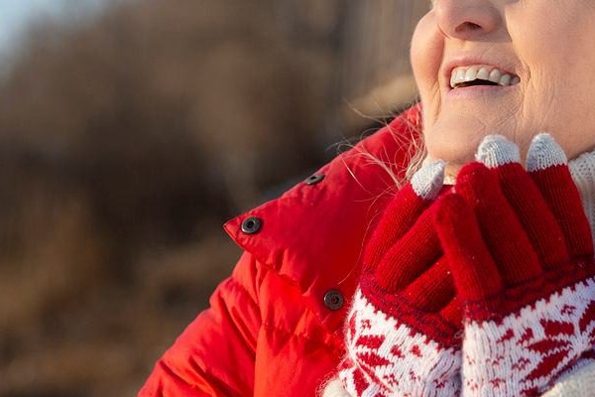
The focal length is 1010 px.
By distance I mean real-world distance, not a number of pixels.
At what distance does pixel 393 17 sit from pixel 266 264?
35.3ft

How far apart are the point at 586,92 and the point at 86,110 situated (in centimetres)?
1864

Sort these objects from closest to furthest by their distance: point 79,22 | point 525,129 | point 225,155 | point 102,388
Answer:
point 525,129 → point 102,388 → point 225,155 → point 79,22

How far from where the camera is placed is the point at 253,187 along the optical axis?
17.5 meters

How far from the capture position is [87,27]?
78.3 ft

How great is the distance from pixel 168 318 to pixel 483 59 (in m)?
8.94

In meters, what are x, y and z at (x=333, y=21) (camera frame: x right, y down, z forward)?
(0.74, -3.60, 20.42)

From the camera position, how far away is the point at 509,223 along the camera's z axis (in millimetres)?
1364

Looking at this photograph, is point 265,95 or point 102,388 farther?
point 265,95

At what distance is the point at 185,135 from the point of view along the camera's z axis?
60.4ft

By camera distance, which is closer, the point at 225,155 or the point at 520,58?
the point at 520,58

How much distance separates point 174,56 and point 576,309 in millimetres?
20705

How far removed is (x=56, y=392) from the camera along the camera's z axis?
8.23 meters

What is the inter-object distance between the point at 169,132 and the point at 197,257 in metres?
6.30

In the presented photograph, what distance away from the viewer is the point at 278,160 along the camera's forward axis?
61.8 feet

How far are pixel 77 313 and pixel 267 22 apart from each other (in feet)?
40.8

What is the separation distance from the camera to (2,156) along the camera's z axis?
15.9 metres

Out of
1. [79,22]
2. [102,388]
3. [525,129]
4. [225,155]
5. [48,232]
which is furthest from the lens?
[79,22]

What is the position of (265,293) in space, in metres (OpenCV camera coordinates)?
(-0.05, 0.16, 1.71)

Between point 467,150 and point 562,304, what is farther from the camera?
point 467,150

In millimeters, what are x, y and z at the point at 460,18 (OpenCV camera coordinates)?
(270, -298, 1649)

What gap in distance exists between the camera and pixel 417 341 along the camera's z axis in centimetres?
139

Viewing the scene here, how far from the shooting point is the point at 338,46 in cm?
1973
